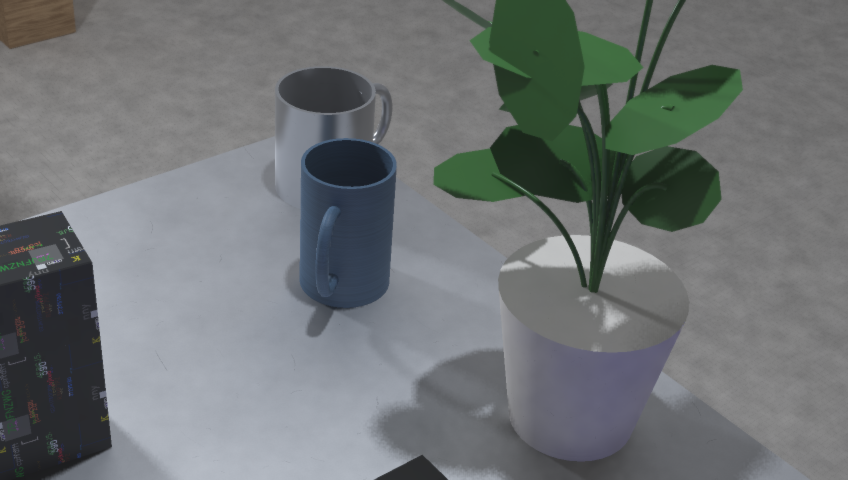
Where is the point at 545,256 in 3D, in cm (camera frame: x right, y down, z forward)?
(8.6, 1.2, 89.2)

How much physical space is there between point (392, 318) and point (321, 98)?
25.1 cm

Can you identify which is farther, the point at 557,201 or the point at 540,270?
the point at 557,201

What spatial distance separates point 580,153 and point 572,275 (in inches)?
3.69

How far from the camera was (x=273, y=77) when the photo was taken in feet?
10.316

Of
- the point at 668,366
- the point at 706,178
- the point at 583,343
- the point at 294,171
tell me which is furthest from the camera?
the point at 668,366

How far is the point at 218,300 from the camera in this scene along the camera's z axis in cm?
101.5

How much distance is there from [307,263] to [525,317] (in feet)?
0.792

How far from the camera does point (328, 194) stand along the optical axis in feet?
3.144

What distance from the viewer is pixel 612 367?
0.821 m

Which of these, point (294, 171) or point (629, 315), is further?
point (294, 171)

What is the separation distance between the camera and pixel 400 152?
2892mm

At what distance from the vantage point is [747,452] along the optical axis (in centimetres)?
91.3

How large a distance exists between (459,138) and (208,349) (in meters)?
2.036

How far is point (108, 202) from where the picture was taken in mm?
1118

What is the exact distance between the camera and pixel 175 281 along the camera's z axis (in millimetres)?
1032

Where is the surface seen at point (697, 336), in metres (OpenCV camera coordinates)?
(0.524, 0.185, 2.412)

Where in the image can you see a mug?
(346, 221)
